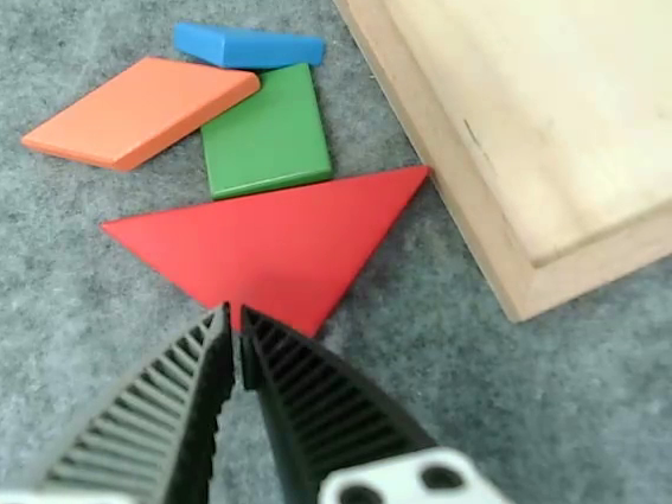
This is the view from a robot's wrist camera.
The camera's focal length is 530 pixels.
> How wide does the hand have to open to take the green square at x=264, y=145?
3.6 centimeters
